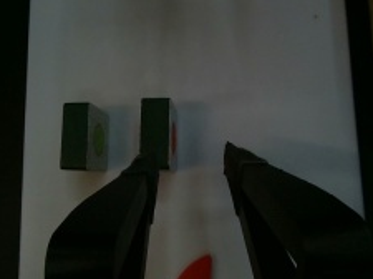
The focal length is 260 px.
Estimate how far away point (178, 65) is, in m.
0.22
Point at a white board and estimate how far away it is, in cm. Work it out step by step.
Location: (198, 33)
Endpoints: (25, 129), (355, 129)
Apparent span = 355 - 25 = 330 px
True span: about 27.4 cm
Depth = focal length * true span / apparent span = 260 * 27.4 / 330 = 21.6 cm
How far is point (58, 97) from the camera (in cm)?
23.0
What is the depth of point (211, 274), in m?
0.20
